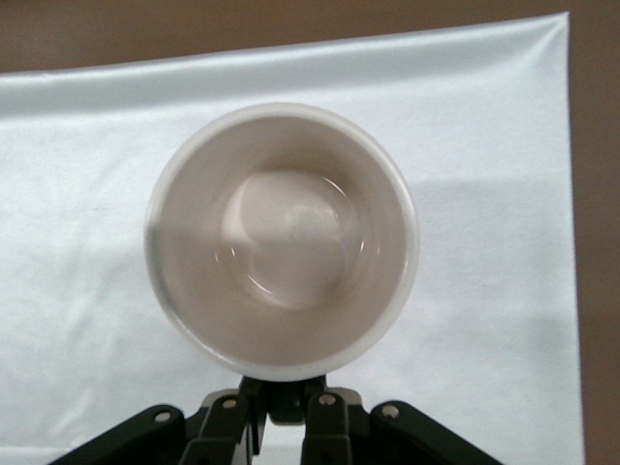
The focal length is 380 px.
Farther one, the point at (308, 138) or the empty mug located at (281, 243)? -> empty mug located at (281, 243)
